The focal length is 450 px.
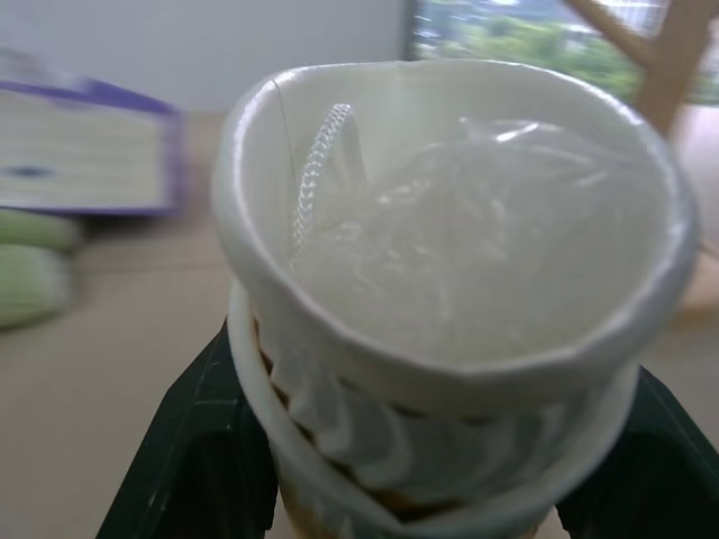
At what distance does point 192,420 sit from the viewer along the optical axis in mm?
61

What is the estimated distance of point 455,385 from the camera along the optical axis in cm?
5.5

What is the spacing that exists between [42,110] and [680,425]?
27.3cm

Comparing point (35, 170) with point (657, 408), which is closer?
point (657, 408)

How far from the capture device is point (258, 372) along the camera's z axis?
0.201ft

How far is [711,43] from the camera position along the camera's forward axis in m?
0.182

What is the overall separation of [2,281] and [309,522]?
0.626ft

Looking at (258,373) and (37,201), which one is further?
(37,201)

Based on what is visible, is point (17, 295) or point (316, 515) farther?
point (17, 295)

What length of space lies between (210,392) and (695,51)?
230 millimetres

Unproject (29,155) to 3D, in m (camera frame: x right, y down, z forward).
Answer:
(-0.164, -0.058, 0.217)

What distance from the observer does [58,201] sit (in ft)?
0.747

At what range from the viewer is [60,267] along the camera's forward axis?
20.5cm

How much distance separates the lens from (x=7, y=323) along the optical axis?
0.610 ft

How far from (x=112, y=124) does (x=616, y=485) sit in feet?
0.844

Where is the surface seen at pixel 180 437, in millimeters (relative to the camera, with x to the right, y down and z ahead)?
(-24, 22, 59)

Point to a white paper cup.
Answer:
(448,281)

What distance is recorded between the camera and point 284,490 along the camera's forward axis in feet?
0.210
